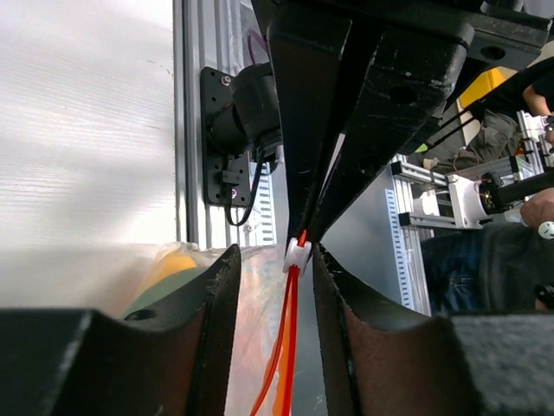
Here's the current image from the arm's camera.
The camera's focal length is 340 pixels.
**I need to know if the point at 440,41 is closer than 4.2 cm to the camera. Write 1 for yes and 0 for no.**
0

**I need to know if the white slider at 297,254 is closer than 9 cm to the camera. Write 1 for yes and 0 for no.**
0

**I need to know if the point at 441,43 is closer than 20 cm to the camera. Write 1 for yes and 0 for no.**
1

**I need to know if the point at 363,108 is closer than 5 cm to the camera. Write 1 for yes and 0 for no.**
0

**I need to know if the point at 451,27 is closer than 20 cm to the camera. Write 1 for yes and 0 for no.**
1

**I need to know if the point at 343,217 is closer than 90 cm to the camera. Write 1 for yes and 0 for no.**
1

